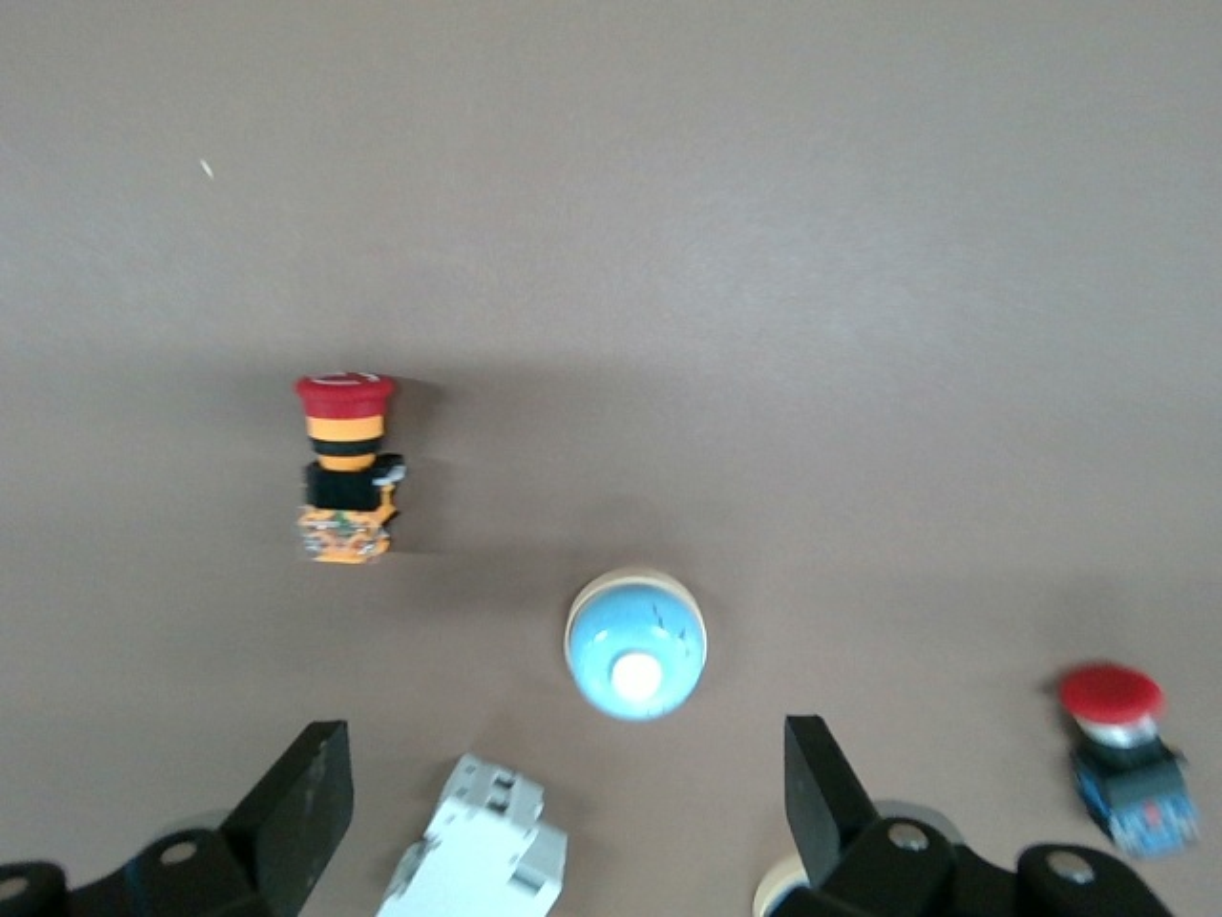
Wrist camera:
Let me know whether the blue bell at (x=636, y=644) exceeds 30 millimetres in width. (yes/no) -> Yes
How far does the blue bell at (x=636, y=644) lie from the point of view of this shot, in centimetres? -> Approximately 30.6 centimetres
